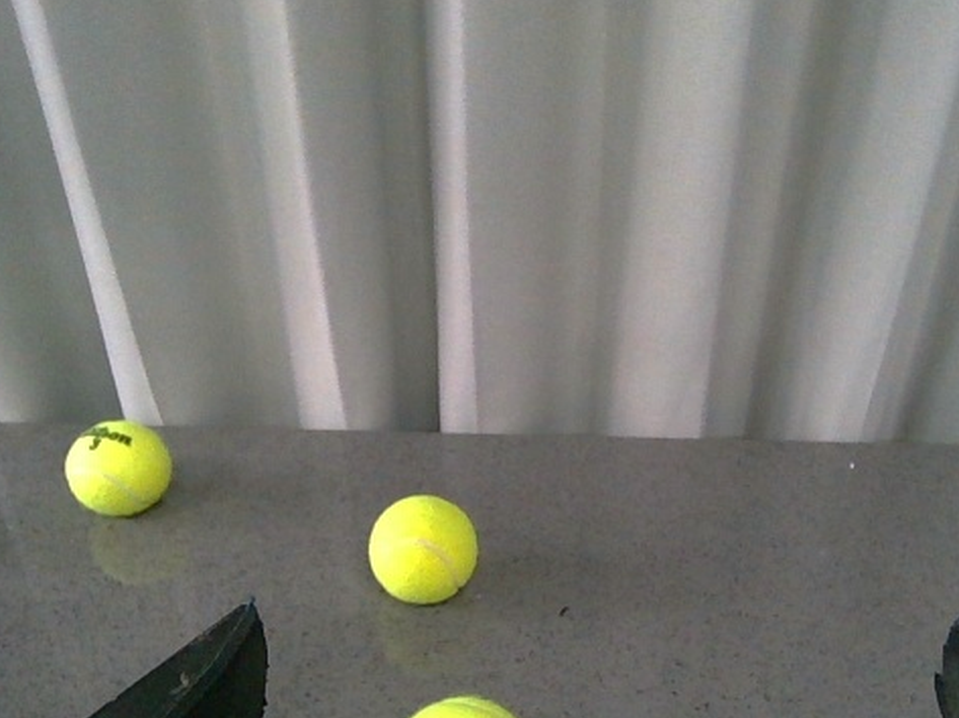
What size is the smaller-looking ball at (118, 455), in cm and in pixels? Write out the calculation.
Actual span ≈ 6.8 cm
Edge pixels: (118, 420), (118, 516)
Span in the image = 516 − 420 = 96 px
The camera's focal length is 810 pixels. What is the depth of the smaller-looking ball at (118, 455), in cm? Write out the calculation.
Distance = focal length × actual span / span in the image = 810 × 6.8 / 96 = 57.4 cm
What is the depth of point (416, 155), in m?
0.626
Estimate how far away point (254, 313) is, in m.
0.706
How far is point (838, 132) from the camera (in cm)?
61.3
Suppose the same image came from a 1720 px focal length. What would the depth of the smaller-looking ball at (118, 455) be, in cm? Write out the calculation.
Distance = focal length × actual span / span in the image = 1720 × 6.8 / 96 = 121.8 cm
